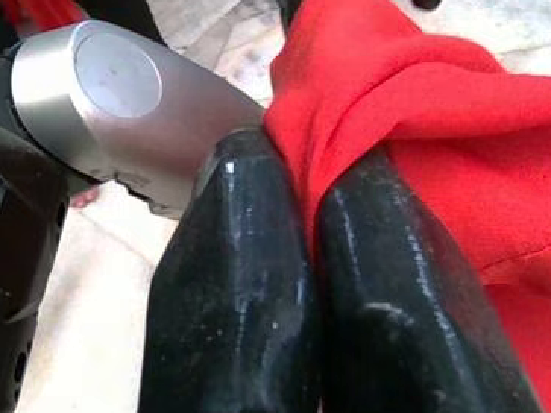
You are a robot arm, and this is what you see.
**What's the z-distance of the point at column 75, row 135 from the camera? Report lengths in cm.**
The depth is 28.9 cm.

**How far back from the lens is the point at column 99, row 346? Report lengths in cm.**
I'd say 92.5 cm.

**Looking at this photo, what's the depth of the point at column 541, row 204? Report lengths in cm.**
It's about 9.2 cm away.

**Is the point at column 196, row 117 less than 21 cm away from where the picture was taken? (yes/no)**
no

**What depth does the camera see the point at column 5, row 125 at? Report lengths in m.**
It's about 0.281 m away.

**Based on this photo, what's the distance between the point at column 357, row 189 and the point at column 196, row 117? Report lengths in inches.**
Roughly 10.7 in in a straight line.

